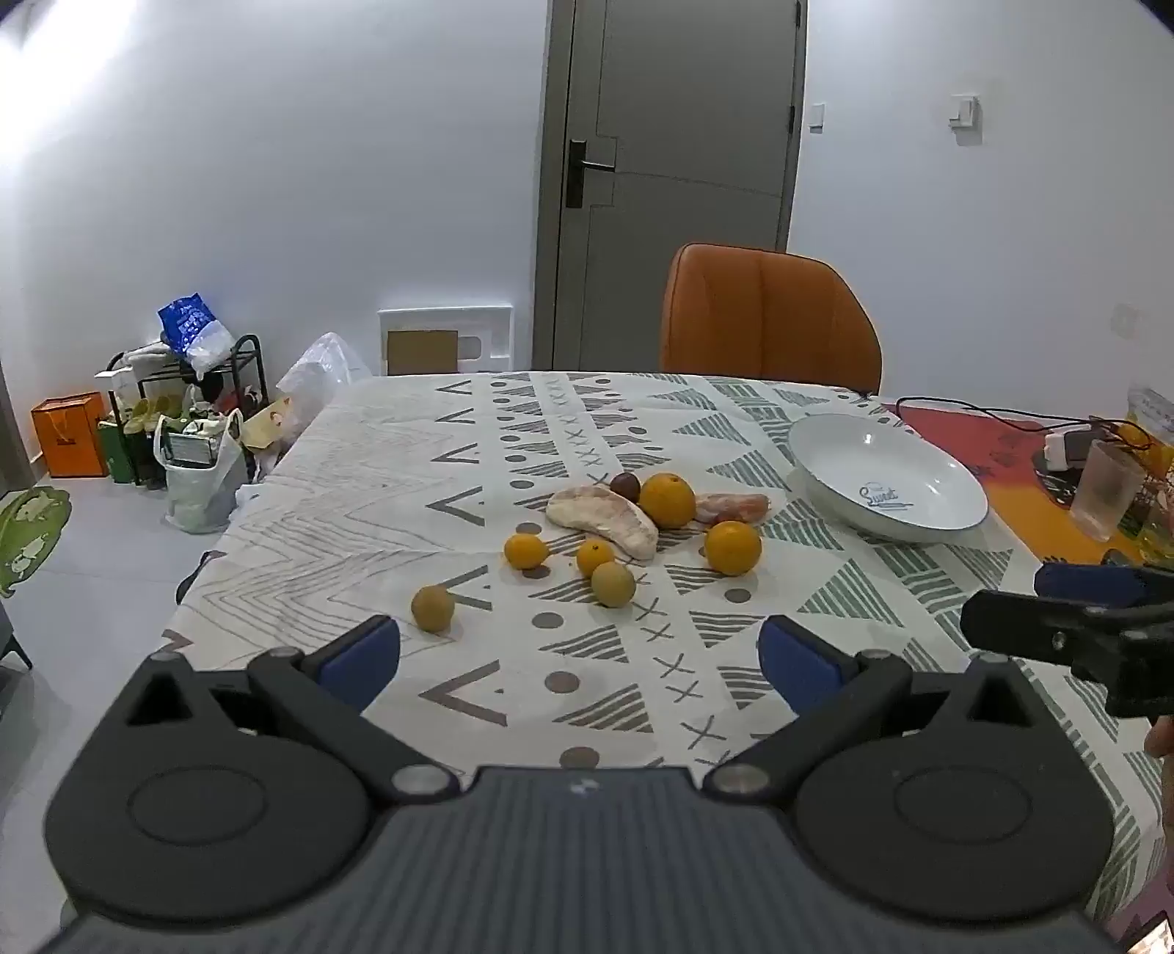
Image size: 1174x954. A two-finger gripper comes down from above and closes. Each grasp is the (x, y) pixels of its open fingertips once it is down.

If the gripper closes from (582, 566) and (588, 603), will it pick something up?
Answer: No

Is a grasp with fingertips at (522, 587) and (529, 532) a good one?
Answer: Yes

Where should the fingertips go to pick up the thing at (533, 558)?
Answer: [[495, 556], [558, 558]]

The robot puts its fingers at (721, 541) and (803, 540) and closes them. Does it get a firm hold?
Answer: No

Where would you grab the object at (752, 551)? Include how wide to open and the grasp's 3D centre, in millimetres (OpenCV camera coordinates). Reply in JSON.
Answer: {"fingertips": [[682, 558], [772, 558]], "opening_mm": 67, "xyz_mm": [100, 47, 364]}

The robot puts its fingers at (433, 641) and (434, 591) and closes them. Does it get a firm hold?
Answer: Yes

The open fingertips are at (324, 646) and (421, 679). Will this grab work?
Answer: No

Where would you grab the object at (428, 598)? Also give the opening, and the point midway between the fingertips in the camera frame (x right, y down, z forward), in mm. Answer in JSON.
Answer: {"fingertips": [[385, 605], [485, 623]], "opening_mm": 63, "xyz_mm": [-87, 73, 304]}

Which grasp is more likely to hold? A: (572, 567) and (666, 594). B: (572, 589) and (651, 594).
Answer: B

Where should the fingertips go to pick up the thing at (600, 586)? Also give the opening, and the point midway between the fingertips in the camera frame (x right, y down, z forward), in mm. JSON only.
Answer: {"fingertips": [[565, 577], [660, 605]], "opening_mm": 63, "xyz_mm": [18, 62, 334]}

